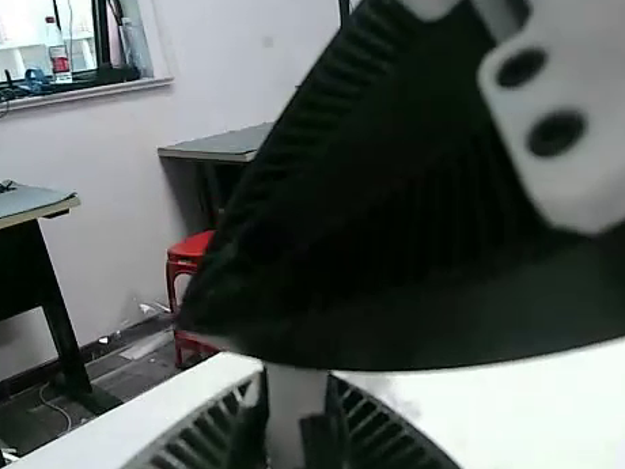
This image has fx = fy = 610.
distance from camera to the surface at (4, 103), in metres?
~1.912m
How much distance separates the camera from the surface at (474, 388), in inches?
~19.6in
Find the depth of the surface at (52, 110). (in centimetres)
~198.7cm
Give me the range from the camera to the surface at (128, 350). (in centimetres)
~223.7cm
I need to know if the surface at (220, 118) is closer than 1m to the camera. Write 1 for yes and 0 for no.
0
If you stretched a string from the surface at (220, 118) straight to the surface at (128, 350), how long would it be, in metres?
~0.928m
